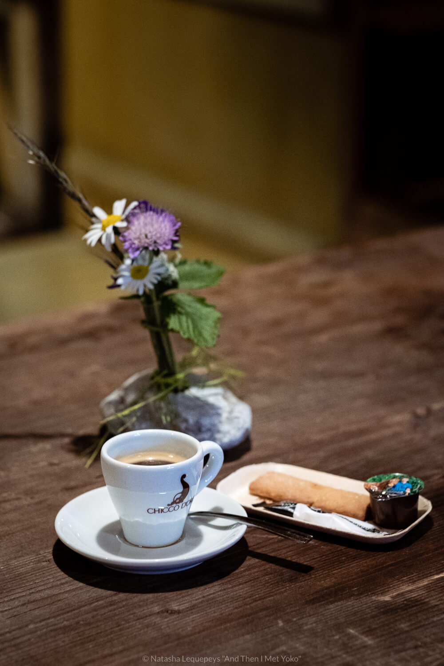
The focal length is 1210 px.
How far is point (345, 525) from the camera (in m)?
0.783
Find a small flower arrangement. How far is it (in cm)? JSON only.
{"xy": [156, 294], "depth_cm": 87.1}
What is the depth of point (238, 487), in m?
0.848
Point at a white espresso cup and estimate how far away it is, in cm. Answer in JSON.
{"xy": [156, 484], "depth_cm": 73.2}
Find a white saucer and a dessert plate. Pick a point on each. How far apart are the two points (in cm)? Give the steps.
White saucer: at (120, 555), depth ~ 74.4 cm
Dessert plate: at (309, 514), depth ~ 79.0 cm
Offset in the image plane ~ 12.1 cm
Depth offset = 79.0 - 74.4 = 4.6 cm
Straight-line distance = sqrt(offset in the image plane**2 + depth offset**2) = sqrt(12.1**2 + 4.6**2) = 12.9 cm
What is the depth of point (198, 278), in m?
0.890
